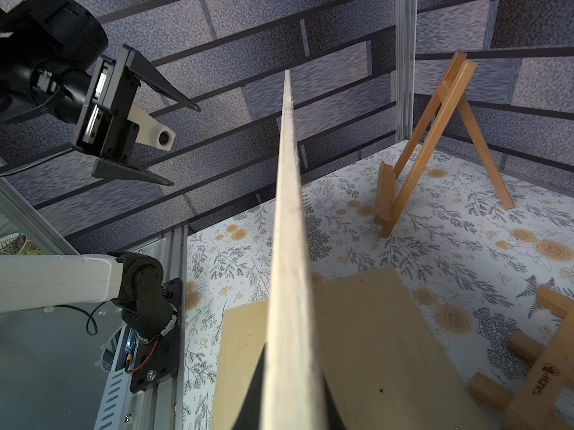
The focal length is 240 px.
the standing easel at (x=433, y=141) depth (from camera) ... 37.6 centimeters
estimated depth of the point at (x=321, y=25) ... 58.1 centimeters
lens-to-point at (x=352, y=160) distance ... 78.8 centimeters
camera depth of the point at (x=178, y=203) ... 66.4 centimeters
